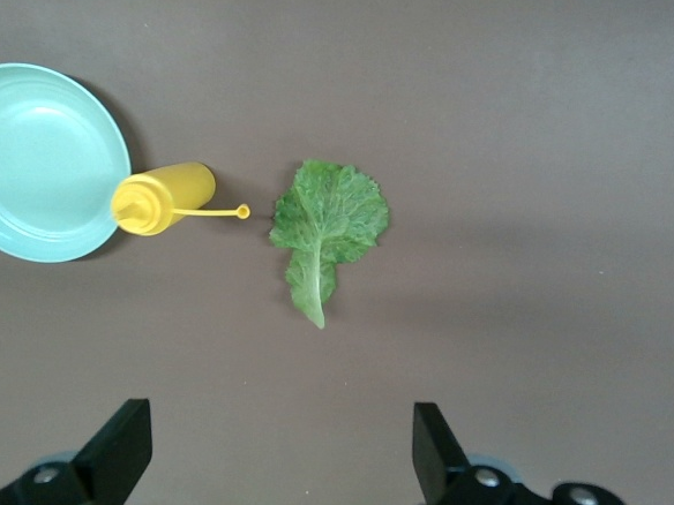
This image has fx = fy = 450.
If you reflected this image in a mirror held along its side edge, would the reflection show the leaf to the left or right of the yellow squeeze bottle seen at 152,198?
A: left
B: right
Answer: A
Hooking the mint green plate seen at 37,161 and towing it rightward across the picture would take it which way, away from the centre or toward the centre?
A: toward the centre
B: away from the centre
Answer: A
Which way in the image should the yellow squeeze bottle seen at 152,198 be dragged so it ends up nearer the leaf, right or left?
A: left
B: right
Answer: B
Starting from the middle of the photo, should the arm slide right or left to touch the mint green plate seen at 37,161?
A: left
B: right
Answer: A
